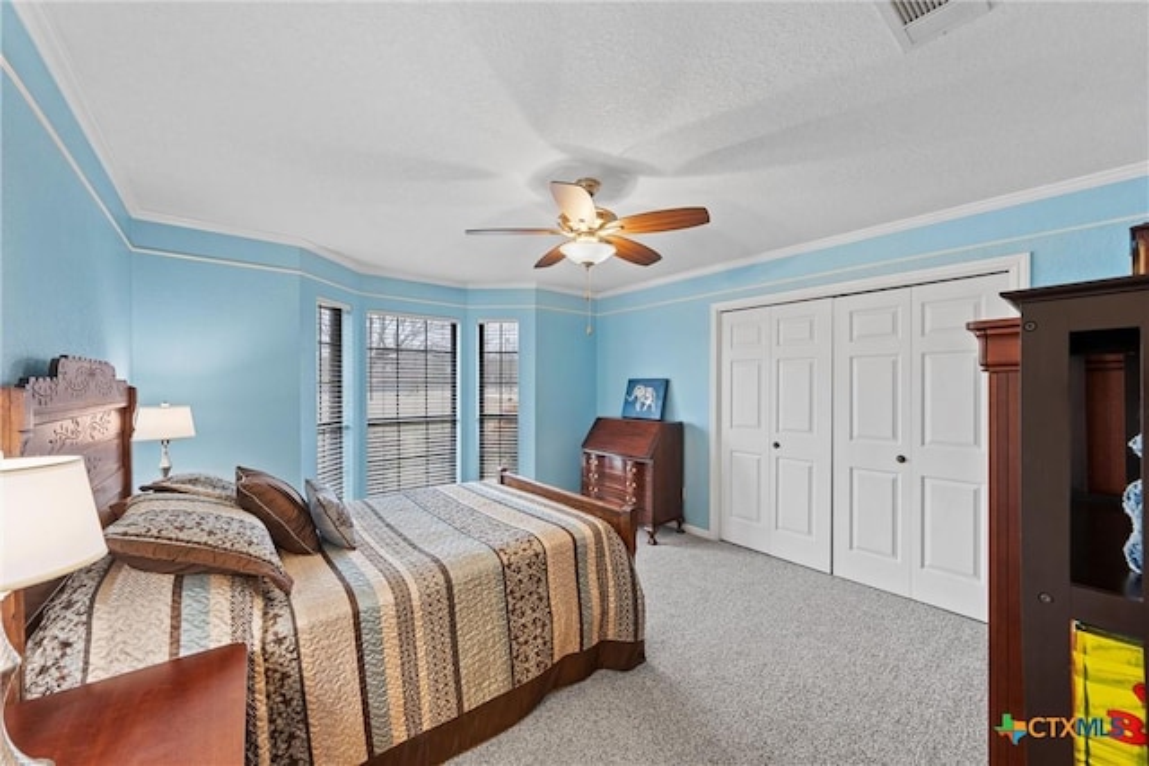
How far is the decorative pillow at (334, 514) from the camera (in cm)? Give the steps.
Endpoints: (317, 480), (343, 549)
True size ≈ 32.7 cm
Size in the image = √((343 − 317)² + (549 − 480)²) = 74 px
Focal length ≈ 480 px
Depth = focal length × true size ÷ size in the image = 480 × 32.7 ÷ 74 = 212.1 cm
